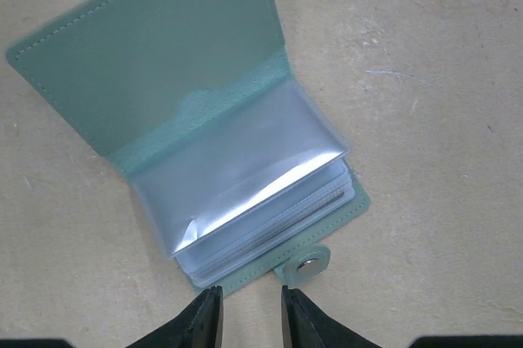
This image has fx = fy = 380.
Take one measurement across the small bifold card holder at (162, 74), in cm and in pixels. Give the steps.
Physical size ≈ 10.0 cm
Edge pixels: (132, 187), (287, 62)
Size in pixels = √((287 - 132)² + (187 - 62)²) = 199 px
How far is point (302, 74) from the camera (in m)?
0.20
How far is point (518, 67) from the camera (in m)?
0.20
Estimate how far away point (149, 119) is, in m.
0.18
